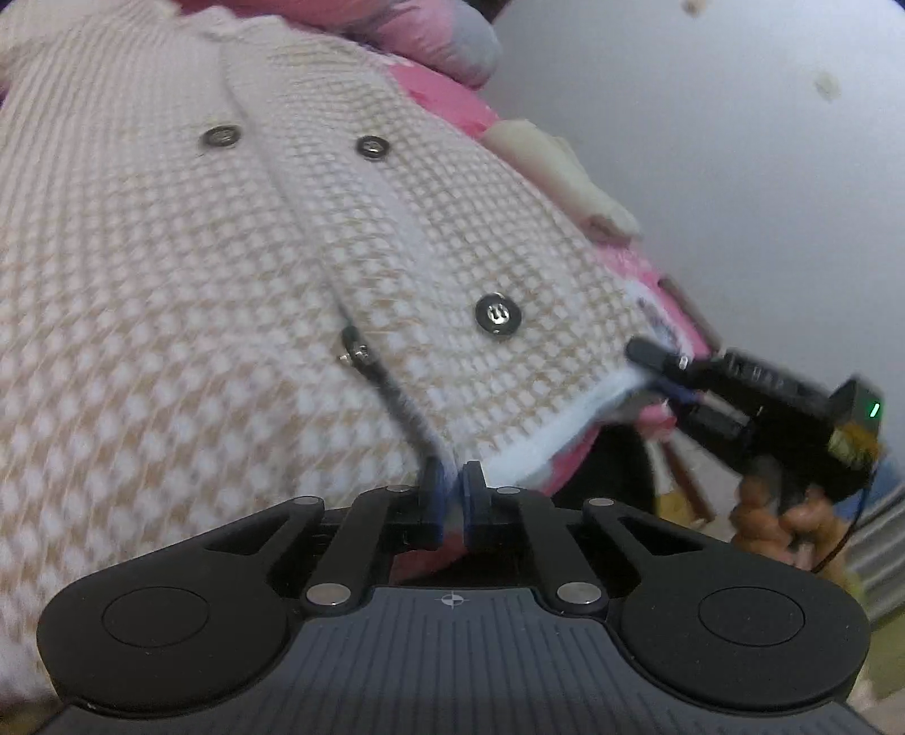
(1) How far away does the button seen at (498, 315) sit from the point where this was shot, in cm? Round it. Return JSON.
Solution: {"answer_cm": 23}
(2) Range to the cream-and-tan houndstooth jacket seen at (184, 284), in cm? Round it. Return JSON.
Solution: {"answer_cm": 13}
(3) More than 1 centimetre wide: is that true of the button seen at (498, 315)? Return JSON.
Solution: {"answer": true}
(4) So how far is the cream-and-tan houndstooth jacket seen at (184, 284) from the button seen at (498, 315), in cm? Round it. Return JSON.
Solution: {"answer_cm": 16}
